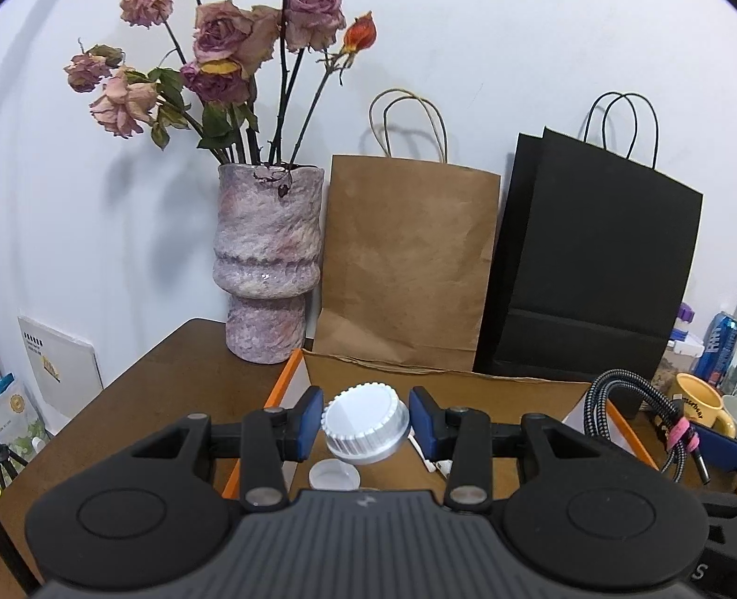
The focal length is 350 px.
- Quick one: the point at (369, 347) or the point at (139, 459), which is farther out from the camera?
- The point at (369, 347).
- Check which of the point at (422, 288) and the point at (214, 190) is farther from the camera.
- The point at (214, 190).
- How far is the point at (459, 20) from where the picture was taken, in cm?
- 35.0 centimeters.
- Determine whether the point at (137, 423) is located at a distance greater than 20 centimeters from the camera.
- Yes.
